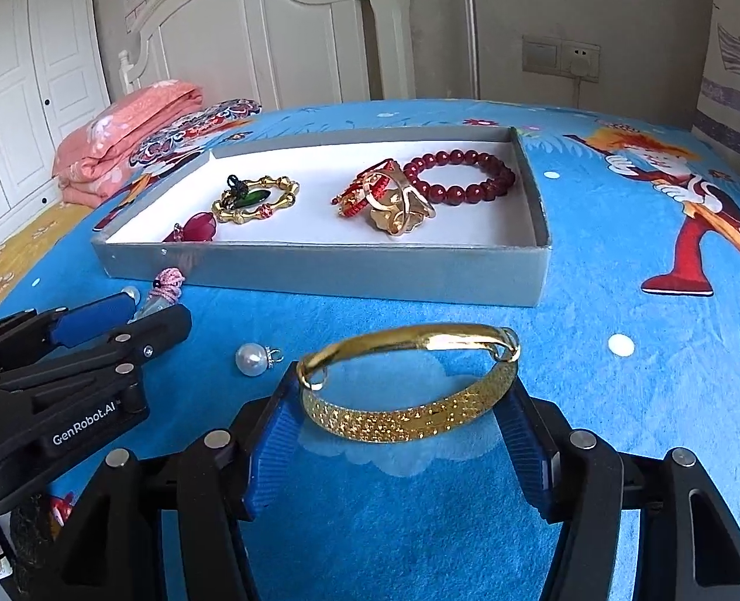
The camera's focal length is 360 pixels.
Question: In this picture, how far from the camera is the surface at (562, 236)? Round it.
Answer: About 18 centimeters.

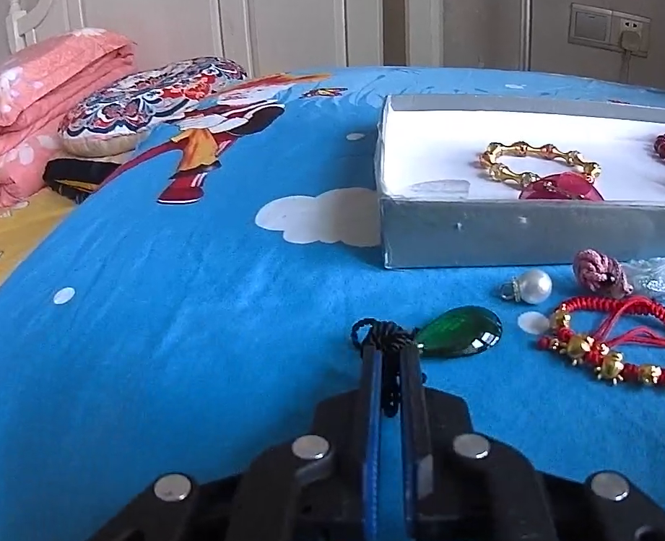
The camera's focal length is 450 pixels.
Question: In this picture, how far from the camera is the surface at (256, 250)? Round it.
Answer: About 21 centimeters.

